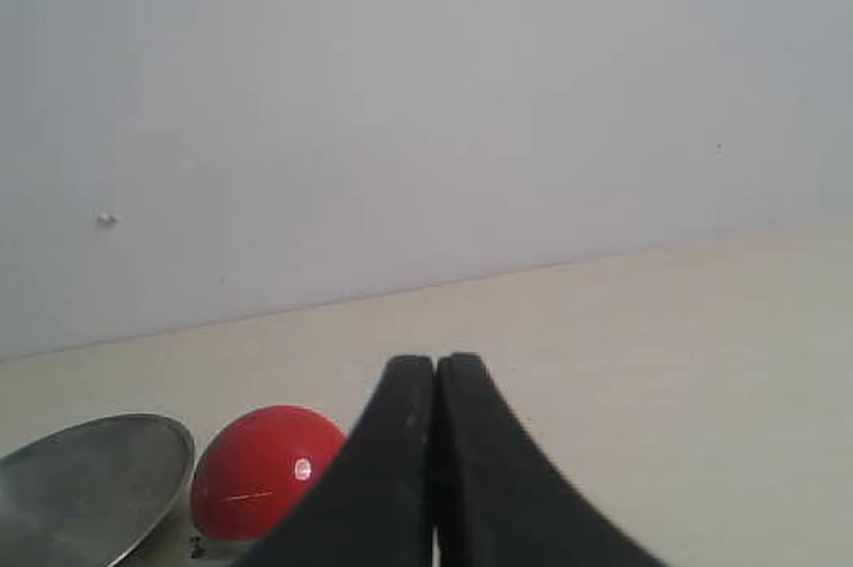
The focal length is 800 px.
TCP to the red button, side/vertical/depth components? Left 8.5 cm, down 20.9 cm, forward 24.2 cm
